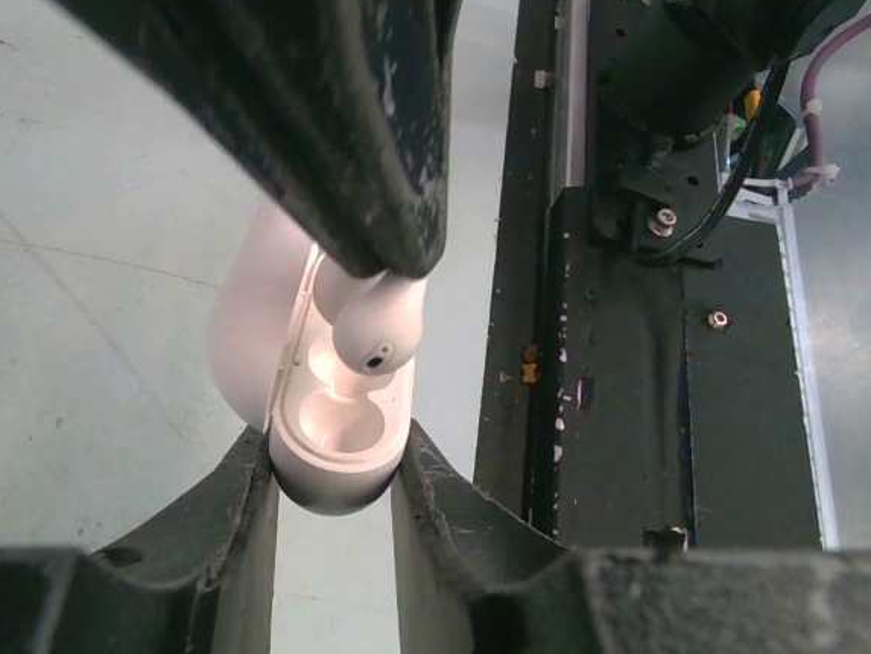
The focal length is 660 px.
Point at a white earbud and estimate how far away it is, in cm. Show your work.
Position in the image: (377, 330)
Edges: (335, 320), (421, 328)
Apparent size = sqrt((421 - 335)**2 + (328 - 320)**2) = 86 px
Actual size ~ 1.2 cm
Depth = focal length * actual size / apparent size = 660 * 1.2 / 86 = 9.2 cm
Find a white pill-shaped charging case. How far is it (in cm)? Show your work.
Position in the image: (332, 411)
Edges: (226, 280), (391, 477)
Apparent size = sqrt((391 - 226)**2 + (477 - 280)**2) = 257 px
Actual size ~ 4.5 cm
Depth = focal length * actual size / apparent size = 660 * 4.5 / 257 = 11.6 cm
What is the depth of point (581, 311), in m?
0.309
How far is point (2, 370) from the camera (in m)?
0.259
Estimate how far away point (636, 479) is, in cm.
27.8
